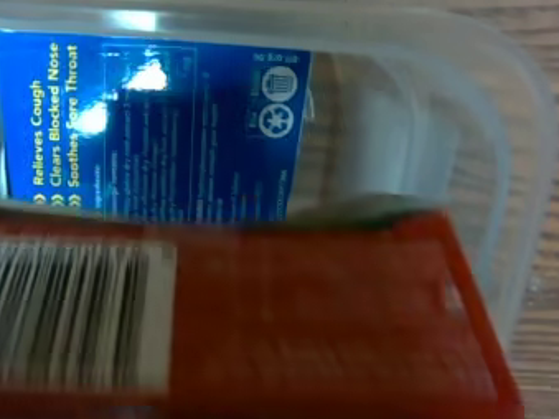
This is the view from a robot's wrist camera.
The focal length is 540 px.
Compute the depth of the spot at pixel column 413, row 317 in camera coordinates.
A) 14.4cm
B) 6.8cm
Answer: B) 6.8cm
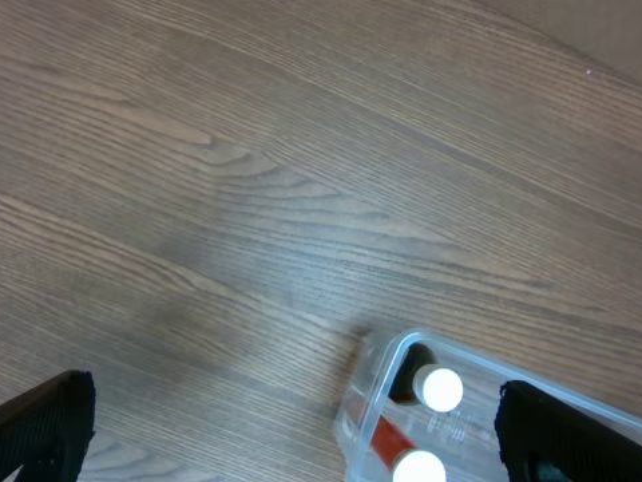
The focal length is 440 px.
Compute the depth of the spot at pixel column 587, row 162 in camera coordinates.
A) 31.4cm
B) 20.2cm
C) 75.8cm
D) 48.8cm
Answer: D) 48.8cm
